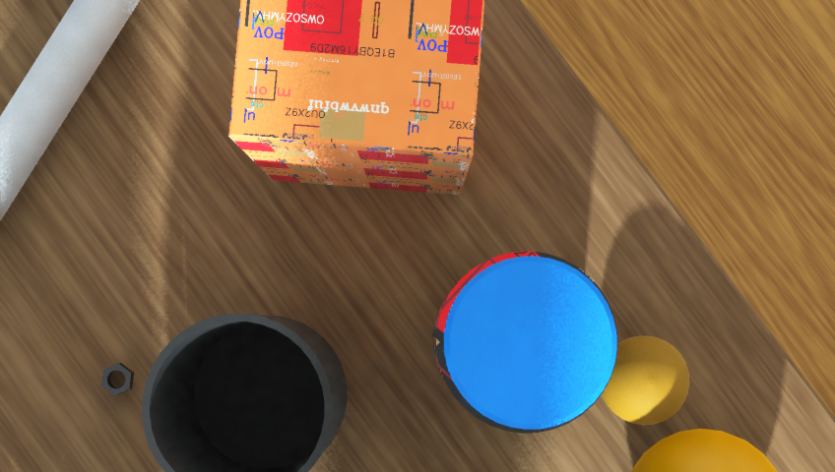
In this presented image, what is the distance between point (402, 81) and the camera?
0.508 meters

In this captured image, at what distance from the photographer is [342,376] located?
63.4cm

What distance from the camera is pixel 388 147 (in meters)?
0.506

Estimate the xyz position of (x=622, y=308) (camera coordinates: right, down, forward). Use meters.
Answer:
(0.095, 0.033, 0.658)

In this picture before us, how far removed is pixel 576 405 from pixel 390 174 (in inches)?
5.45

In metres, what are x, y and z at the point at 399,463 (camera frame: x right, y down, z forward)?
(-0.008, 0.105, 0.654)

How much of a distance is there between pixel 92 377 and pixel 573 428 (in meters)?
0.223

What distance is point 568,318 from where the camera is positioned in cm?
51.2

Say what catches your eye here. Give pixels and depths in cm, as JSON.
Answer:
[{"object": "ball", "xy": [647, 381], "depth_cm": 61.7}, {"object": "nut", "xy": [108, 374], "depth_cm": 65.0}]

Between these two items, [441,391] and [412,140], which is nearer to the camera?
[412,140]

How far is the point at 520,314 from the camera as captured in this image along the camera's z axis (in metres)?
0.512

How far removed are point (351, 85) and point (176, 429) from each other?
0.176m

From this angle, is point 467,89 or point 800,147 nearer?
point 467,89

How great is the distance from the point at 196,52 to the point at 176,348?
173 mm

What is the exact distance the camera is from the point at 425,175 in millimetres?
587

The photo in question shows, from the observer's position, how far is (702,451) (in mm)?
600

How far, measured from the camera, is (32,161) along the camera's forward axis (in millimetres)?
646

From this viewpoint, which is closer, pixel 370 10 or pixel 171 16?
pixel 370 10
